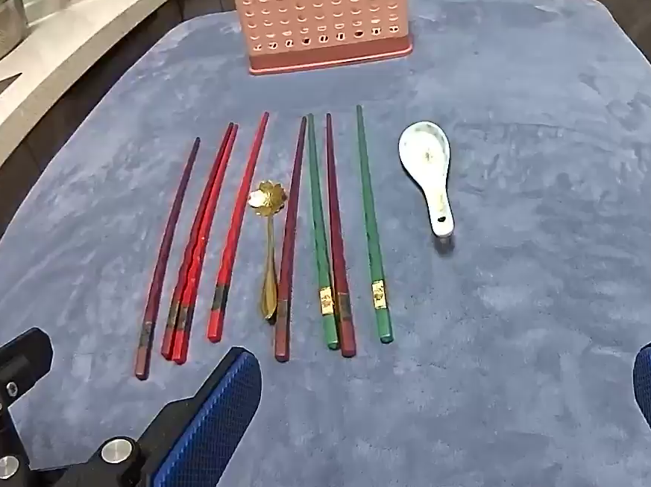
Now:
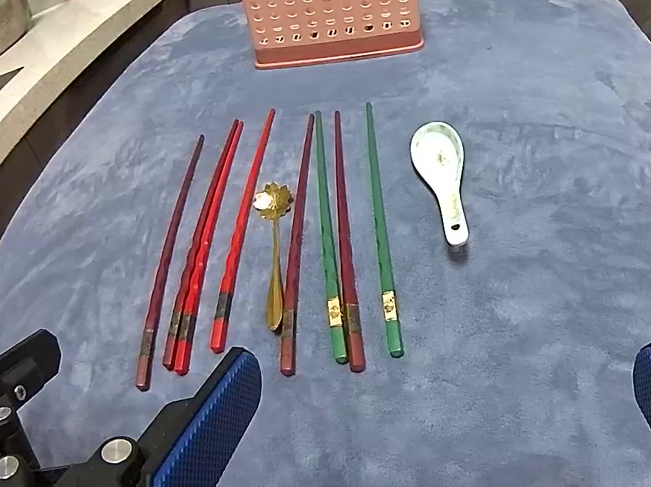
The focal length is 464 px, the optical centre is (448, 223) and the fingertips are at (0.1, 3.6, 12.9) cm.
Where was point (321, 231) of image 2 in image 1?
[314, 226]
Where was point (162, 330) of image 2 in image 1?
[161, 321]
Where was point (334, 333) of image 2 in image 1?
[326, 320]
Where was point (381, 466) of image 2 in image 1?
[372, 445]
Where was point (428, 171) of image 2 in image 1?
[415, 168]
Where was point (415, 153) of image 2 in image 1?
[403, 151]
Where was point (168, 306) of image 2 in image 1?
[166, 299]
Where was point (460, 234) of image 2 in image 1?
[445, 226]
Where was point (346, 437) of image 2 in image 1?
[338, 418]
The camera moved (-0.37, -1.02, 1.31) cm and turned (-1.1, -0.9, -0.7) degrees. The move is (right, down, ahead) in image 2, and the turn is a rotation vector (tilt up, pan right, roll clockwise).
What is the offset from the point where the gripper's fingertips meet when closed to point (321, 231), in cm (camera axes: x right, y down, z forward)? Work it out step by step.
In image 1: (314, 226)
Lens distortion: small
With the camera's turn undone = (314, 226) rotated by (1.1, 0.9, 0.7) degrees = (322, 216)
Disparity in y = 216 - 231 = -15 px
Pixels from centre = 216 - 223 = -7 px
Depth = (focal length · move down - pixels from centre · move ahead) / disparity = (464 · (-1.02) - (-7) · 1.31) / (-15) = (-473.28 - (-9.17)) / (-15) = -464.11 / (-15) = 30.9 cm
Right of the camera ≈ -8.7 cm
Down from the camera ≈ 0.5 cm
Offset = (right, down, depth) - fingertips = (-8.7, 0.5, 30.9) - (0.1, 3.6, 12.9) = (-8.8, -3.1, 18.0) cm
Between the fingers? no
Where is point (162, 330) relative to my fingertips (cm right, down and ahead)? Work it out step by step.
In image 1: (161, 321)
Lens distortion: large, but it has little effect on this depth
With the camera's turn undone = (161, 321) rotated by (1.1, 0.9, 0.7) degrees = (171, 307)
Disparity in y = 307 - 330 = -23 px
Pixels from centre = 307 - 223 = 84 px
Depth = (focal length · move down - pixels from centre · move ahead) / disparity = (464 · (-1.02) - 84 · 1.31) / (-23) = (-473.28 - 110.04) / (-23) = -583.32 / (-23) = 25.4 cm
Right of the camera ≈ -18.6 cm
Down from the camera ≈ 6.9 cm
Offset = (right, down, depth) - fingertips = (-18.6, 6.9, 25.4) - (0.1, 3.6, 12.9) = (-18.7, 3.3, 12.5) cm
Between the fingers? no
